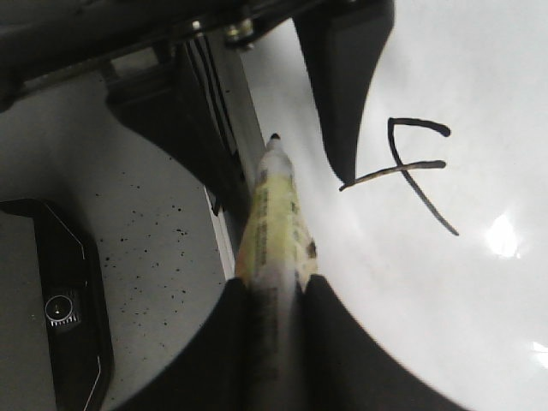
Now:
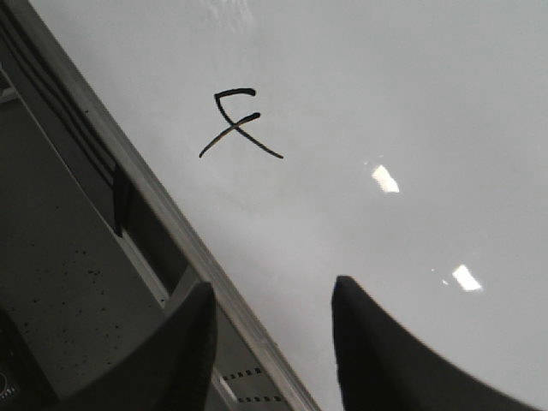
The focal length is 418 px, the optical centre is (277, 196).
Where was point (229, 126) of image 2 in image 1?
[395, 165]
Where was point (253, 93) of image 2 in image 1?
[447, 134]
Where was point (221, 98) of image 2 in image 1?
[396, 126]
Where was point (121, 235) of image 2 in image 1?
[216, 214]
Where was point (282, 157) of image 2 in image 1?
[458, 233]
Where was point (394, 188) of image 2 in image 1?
out of view
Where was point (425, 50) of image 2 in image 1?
out of view
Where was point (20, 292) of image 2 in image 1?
[113, 226]
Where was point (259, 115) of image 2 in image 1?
[443, 165]
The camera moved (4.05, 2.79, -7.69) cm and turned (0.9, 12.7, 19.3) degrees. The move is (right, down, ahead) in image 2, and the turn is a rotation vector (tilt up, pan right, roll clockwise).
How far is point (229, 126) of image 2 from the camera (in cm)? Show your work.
Same point in image 1: (395, 165)
Lens distortion: small
Corrected for the turn = (395, 165) rotated by (-0.9, -12.7, -19.3) degrees = (286, 152)
Disparity in x = 286 - 229 = 57 px
Pixels from centre = 286 - 277 = 9 px
Depth = (focal length × move right - pixels from centre × move ahead) / disparity = (418 × 4.05 - 9 × (-7.69)) / 57 = (1692.9 - (-69.21)) / 57 = 1762.11 / 57 = 30.9 cm
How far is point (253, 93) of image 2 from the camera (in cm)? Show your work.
Same point in image 1: (447, 134)
Lens distortion: small
Corrected for the turn = (447, 134) rotated by (-0.9, -12.7, -19.3) degrees = (321, 109)
Disparity in x = 321 - 253 = 68 px
Pixels from centre = 321 - 277 = 44 px
Depth = (focal length × move right - pixels from centre × move ahead) / disparity = (418 × 4.05 - 44 × (-7.69)) / 68 = (1692.9 - (-338.36)) / 68 = 2031.26 / 68 = 29.9 cm
